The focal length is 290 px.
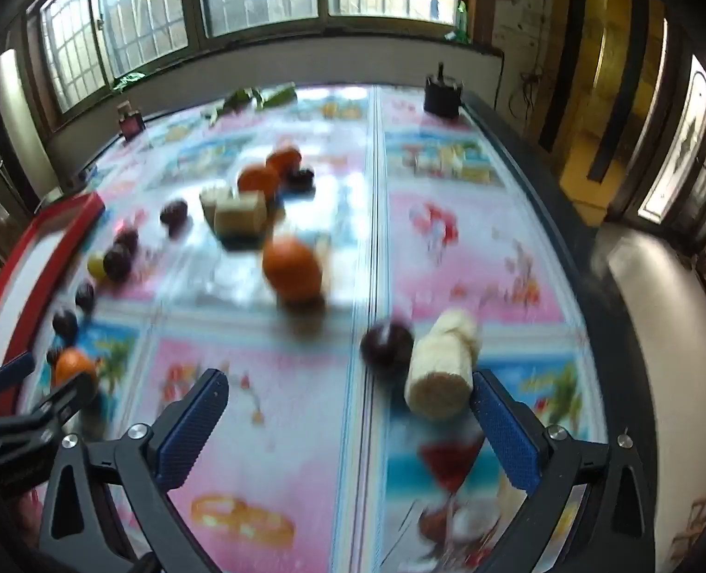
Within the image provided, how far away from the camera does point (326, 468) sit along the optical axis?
115mm

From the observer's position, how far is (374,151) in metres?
0.286

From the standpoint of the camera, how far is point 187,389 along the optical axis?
0.448 ft

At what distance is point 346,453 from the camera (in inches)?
4.70

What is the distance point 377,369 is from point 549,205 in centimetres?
24.6

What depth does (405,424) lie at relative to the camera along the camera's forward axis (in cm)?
12.8

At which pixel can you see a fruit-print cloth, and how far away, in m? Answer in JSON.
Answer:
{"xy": [465, 264], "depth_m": 0.188}

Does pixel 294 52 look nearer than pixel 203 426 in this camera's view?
No

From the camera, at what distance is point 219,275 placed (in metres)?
0.185

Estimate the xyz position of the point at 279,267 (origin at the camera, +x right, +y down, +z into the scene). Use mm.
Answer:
(-40, -10, 151)

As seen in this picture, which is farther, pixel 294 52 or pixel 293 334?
pixel 294 52

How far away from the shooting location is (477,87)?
0.948 m

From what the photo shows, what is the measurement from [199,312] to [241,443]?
89mm

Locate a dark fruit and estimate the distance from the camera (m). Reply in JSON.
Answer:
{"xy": [387, 347], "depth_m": 0.129}

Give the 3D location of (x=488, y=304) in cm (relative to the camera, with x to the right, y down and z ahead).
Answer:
(8.7, 1.2, 16.9)

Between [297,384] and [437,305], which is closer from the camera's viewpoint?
[297,384]

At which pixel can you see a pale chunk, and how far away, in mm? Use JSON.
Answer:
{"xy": [440, 370], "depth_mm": 101}

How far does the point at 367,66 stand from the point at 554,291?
1.185 metres

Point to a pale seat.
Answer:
(665, 310)

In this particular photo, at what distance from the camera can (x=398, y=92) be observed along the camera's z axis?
1.443ft

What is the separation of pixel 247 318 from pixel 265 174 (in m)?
0.120
